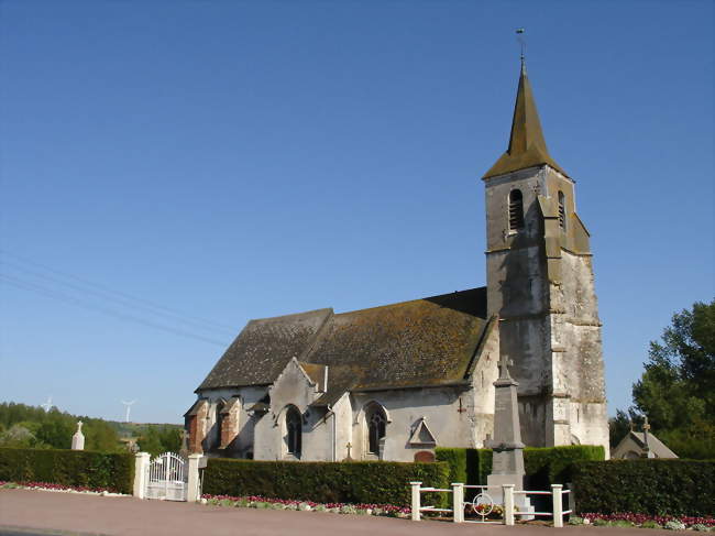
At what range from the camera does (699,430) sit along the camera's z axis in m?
46.9

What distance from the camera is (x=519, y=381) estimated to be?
2894cm

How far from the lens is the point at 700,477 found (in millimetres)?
17484

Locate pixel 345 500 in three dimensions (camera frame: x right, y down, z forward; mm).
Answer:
(-372, 7472, 22078)

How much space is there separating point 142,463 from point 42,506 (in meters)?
5.11

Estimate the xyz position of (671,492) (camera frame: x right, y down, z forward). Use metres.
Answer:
(8.20, 5.86, 17.91)

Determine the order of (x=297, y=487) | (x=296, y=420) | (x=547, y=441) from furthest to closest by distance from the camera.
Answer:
(x=296, y=420), (x=547, y=441), (x=297, y=487)

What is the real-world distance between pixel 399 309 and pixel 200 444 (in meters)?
14.2

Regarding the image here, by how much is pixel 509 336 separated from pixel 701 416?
29649 mm

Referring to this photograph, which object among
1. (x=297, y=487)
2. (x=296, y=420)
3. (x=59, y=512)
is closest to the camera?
(x=59, y=512)

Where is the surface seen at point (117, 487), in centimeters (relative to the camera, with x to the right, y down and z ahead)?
(-921, 838, 2627)

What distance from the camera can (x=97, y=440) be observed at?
65.9 m

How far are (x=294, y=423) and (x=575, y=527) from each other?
17.8 meters

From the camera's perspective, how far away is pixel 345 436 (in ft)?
102

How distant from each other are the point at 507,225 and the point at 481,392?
27.1 ft

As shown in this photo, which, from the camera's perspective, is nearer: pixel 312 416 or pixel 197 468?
pixel 197 468

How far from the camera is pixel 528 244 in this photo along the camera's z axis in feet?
101

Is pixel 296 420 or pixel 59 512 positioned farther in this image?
pixel 296 420

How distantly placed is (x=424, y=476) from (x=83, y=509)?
10.2 m

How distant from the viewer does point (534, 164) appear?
1245 inches

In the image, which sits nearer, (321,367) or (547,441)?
(547,441)

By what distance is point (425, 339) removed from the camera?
104 feet

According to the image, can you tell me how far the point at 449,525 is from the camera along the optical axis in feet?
59.3
